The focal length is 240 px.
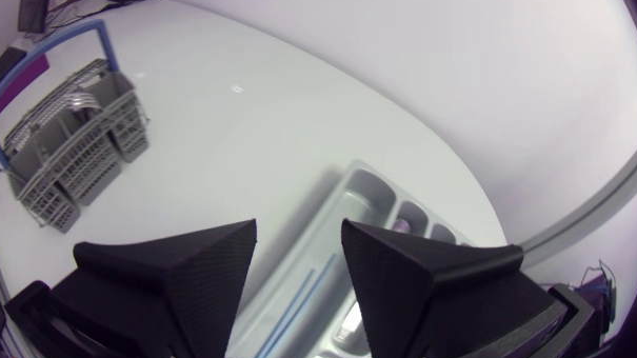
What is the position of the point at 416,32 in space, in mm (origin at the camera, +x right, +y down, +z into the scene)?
(233, -331, 442)

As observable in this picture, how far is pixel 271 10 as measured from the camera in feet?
1.812

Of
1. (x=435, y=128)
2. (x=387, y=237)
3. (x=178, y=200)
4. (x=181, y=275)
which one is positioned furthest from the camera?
(x=435, y=128)

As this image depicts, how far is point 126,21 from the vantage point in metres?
0.477

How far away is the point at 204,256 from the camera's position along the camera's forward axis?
0.209ft

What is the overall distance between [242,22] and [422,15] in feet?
1.774

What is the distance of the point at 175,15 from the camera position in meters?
0.553

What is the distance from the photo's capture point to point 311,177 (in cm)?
37.6

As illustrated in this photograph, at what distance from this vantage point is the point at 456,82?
475mm

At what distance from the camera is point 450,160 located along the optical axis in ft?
1.722

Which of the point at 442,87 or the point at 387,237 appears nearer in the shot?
the point at 387,237

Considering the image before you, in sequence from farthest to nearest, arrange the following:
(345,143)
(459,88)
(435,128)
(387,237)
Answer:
(435,128) → (459,88) → (345,143) → (387,237)

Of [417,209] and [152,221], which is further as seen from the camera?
[417,209]

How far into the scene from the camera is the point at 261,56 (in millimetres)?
522

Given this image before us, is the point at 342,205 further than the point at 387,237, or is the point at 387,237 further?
the point at 342,205

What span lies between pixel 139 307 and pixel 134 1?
3.912ft

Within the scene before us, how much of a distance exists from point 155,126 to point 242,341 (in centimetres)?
35.5

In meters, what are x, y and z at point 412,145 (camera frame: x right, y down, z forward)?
(0.209, -0.071, 0.501)

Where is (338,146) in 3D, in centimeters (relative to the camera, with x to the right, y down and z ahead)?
(3.6, -5.8, 42.9)

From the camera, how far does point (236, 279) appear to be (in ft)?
0.306

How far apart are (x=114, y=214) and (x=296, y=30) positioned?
61.8 centimetres

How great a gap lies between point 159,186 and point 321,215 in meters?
0.230

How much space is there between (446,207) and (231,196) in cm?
40.3
